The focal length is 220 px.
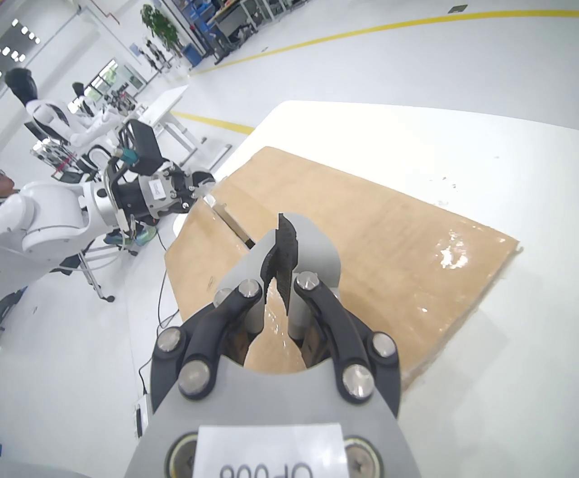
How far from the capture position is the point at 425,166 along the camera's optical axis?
35.3cm

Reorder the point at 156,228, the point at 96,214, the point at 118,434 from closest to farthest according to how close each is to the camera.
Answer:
the point at 96,214, the point at 118,434, the point at 156,228

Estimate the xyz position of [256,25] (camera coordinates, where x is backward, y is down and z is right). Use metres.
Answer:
(-4.218, -4.214, -0.482)

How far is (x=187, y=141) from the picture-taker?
248.3 centimetres

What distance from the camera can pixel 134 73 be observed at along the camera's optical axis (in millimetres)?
5371

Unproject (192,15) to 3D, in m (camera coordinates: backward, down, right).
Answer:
(-4.213, -4.507, -1.818)

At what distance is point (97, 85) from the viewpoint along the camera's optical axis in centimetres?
493.7

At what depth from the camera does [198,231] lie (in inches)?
11.89

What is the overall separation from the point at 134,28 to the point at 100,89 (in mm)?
1749

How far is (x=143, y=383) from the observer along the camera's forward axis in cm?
126.3

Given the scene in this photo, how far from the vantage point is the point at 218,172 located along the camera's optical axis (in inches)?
29.33

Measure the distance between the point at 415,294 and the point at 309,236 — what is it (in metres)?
0.088

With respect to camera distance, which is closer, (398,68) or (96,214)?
(96,214)

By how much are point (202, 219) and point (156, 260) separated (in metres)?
1.858

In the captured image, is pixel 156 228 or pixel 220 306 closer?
pixel 220 306

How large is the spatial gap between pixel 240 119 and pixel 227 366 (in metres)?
2.692

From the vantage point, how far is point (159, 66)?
547.9 cm

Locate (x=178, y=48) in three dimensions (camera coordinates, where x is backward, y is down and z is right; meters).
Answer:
(-5.018, -4.444, -2.464)

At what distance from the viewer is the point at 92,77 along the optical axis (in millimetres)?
5023

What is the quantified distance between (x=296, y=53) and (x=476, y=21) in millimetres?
1877

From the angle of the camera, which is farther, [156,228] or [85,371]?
[156,228]

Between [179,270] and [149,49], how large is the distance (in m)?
7.470

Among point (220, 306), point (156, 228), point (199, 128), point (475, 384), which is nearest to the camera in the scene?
point (220, 306)
